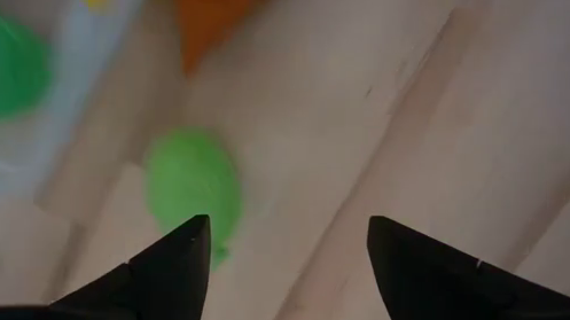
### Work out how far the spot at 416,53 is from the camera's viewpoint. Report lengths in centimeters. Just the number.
22.6

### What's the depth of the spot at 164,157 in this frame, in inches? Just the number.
7.3

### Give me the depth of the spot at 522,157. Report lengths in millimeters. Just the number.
254

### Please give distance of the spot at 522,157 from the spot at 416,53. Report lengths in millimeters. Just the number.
103

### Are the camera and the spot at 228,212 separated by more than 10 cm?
yes

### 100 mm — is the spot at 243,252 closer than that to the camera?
no

